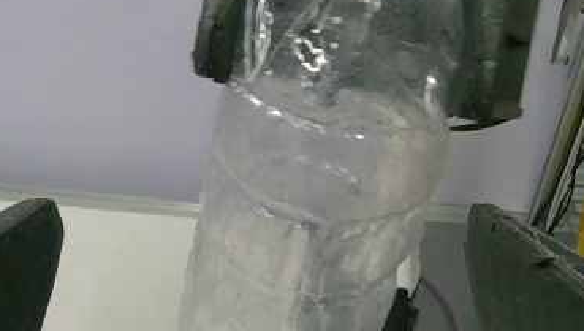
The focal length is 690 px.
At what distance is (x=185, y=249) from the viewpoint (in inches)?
36.24

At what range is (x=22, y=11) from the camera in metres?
0.88

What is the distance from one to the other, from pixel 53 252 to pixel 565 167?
88.2 centimetres

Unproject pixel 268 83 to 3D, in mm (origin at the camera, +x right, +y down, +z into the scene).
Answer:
(-5, -17, 144)

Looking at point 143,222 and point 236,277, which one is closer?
point 236,277

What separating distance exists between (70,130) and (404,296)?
55.9cm

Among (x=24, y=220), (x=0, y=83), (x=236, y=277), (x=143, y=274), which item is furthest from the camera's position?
(x=0, y=83)

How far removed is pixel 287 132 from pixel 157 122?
2.783ft

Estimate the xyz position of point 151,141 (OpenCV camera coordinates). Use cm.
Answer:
(-20.4, -3.5, 99.1)

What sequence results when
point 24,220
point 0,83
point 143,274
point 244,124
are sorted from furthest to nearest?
1. point 0,83
2. point 143,274
3. point 244,124
4. point 24,220

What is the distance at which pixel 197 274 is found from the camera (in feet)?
0.62

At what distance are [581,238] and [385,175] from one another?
849 mm

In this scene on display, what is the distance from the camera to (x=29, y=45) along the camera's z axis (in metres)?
0.91

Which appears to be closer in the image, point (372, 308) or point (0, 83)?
point (372, 308)

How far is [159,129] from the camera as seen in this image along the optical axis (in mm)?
975

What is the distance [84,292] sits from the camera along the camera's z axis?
0.85m

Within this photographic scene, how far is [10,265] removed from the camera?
0.407 ft

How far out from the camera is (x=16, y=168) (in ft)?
3.40

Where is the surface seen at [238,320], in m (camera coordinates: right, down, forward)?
(-0.014, 0.040, 0.181)

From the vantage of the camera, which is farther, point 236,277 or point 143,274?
point 143,274

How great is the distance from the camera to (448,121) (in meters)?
0.15

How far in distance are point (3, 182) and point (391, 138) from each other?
100.7 cm

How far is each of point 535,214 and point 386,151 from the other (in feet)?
2.95
